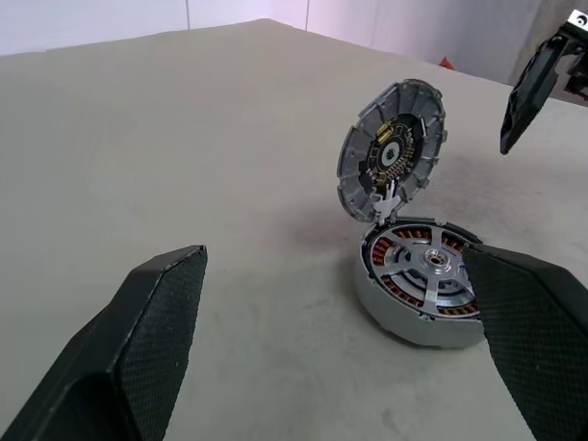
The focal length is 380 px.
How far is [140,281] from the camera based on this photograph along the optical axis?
7.2cm

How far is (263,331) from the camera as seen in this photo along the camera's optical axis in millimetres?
223

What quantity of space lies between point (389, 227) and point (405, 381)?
99 mm

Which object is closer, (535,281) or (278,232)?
(535,281)

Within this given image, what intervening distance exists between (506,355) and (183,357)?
7.2cm

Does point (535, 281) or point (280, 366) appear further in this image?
point (280, 366)

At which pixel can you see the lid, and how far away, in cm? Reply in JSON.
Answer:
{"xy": [388, 149], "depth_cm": 23.3}

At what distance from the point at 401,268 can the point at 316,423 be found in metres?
0.10

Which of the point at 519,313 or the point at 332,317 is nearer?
the point at 519,313

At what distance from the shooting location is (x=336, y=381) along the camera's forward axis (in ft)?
0.66

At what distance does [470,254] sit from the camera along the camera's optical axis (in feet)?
0.33

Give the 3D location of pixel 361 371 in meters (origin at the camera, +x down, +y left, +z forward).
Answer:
(0.084, -0.038, 0.209)

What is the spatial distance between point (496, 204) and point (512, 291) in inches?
11.98

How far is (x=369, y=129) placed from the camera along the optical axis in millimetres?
215

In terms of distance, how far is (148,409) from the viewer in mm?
65

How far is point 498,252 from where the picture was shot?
88 millimetres

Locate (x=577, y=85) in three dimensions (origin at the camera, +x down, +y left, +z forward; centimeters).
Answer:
(-9.3, -19.4, 25.6)

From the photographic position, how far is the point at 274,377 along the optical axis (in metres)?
0.20
